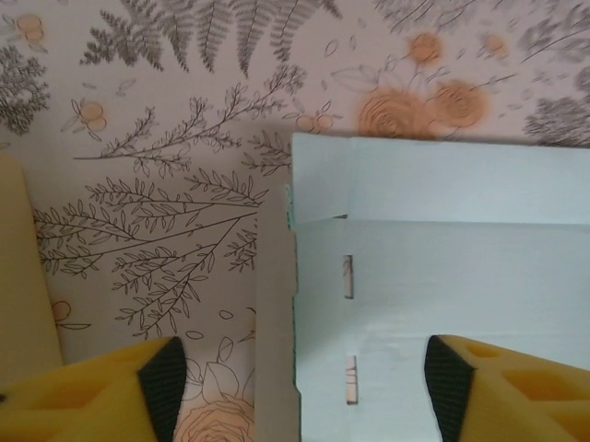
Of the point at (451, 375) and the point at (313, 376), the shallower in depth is the point at (451, 375).
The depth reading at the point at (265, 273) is 0.16 meters.
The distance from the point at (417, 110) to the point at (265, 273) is 0.12 meters.
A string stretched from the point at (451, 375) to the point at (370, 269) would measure 0.09 meters.
